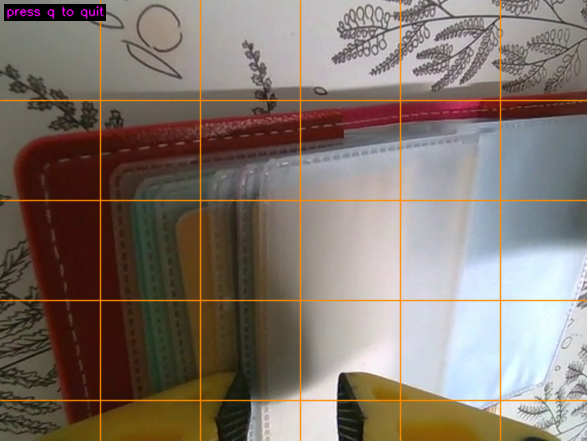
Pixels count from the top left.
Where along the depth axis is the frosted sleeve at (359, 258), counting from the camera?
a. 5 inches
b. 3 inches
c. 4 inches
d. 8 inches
c. 4 inches
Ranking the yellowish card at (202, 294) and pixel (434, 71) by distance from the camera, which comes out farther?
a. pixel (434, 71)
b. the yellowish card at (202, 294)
a. pixel (434, 71)
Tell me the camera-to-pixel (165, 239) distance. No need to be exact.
3 inches.
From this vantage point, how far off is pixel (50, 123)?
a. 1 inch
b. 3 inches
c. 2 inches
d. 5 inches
b. 3 inches
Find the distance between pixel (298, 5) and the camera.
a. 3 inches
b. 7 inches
a. 3 inches
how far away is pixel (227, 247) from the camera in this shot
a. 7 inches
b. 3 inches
b. 3 inches
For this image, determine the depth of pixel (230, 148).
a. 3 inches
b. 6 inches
a. 3 inches
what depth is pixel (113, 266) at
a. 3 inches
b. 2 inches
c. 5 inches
a. 3 inches
